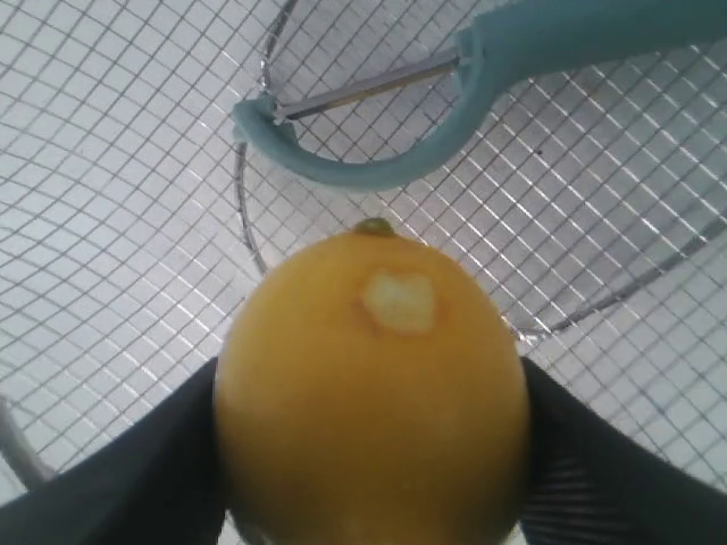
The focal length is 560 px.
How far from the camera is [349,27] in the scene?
0.517ft

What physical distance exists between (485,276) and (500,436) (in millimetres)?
84

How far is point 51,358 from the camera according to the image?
0.663 ft

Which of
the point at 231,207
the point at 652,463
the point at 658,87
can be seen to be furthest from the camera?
the point at 231,207

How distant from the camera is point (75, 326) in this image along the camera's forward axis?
19.8 cm

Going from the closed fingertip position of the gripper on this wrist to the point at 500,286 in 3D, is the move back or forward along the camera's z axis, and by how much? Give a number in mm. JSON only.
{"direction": "forward", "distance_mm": 45}

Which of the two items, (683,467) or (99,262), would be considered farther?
(99,262)

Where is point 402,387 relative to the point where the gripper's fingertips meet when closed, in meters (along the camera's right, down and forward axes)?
(0.004, -0.011, -0.038)

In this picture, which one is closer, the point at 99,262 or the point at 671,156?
the point at 671,156

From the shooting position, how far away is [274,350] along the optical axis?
0.09 m

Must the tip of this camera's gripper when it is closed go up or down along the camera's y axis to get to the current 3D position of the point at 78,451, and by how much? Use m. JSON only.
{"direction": "down", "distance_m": 0.042}

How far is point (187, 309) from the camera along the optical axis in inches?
7.45

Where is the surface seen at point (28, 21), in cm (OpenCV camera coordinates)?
(-7.7, -5.2, 13.0)

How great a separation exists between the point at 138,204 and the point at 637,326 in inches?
6.25

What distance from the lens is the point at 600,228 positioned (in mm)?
157

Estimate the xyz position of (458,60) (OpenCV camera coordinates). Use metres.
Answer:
(0.024, -0.047, 0.140)

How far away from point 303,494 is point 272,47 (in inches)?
4.83

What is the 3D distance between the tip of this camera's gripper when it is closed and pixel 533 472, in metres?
0.04

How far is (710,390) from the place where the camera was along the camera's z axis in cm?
16.2

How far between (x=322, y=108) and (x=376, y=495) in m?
0.11

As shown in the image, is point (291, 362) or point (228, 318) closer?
point (291, 362)

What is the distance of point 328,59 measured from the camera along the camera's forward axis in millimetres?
160

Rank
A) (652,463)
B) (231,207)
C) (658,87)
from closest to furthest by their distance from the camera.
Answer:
1. (652,463)
2. (658,87)
3. (231,207)

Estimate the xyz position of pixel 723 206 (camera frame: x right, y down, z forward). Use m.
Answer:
(0.096, -0.011, 0.150)

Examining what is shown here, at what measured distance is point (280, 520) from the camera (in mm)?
81

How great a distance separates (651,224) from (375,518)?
0.12m

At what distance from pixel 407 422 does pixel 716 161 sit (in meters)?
0.12
